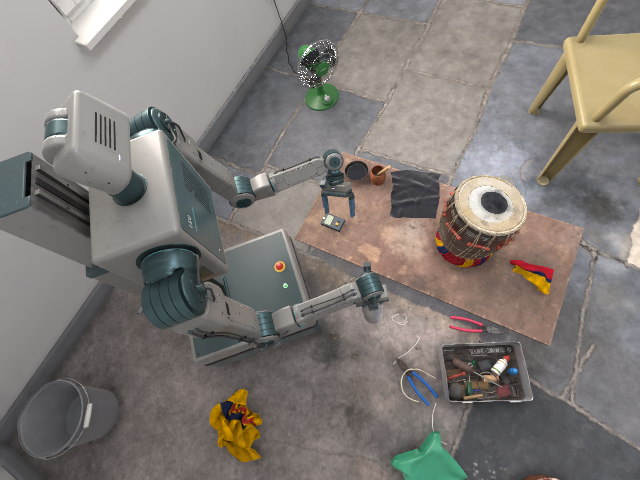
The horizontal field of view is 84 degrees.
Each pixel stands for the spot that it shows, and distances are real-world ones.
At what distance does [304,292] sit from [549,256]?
1107 mm

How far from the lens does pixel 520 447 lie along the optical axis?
1.354m

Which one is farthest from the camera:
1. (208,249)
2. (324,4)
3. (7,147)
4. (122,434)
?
(324,4)

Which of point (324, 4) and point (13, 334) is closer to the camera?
point (13, 334)

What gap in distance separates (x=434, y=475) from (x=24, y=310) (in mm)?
1807

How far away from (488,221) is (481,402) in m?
0.728

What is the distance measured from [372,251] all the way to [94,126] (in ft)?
4.345

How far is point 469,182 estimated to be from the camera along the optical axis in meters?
1.402

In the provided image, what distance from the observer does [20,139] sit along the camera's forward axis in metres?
1.288

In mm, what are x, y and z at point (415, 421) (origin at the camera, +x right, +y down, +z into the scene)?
(386, 733, 1443)

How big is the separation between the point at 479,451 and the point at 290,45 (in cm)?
250.2

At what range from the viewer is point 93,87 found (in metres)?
1.448

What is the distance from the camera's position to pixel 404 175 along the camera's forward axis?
187.4 cm

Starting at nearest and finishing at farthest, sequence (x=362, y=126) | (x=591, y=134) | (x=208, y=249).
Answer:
(x=208, y=249) < (x=591, y=134) < (x=362, y=126)

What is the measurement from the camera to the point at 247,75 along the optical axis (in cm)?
224.2

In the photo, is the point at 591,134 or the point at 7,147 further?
the point at 591,134

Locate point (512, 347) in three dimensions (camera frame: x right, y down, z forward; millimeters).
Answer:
(800, 447, 1486)

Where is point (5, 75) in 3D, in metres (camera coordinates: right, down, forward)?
(-1.041, -0.545, 1.183)

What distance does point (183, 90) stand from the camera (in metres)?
1.857

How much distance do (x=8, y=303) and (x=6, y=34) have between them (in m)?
1.008

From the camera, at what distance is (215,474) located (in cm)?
148.6

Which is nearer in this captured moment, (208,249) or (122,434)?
(208,249)

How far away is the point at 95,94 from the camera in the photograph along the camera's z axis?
4.809 feet
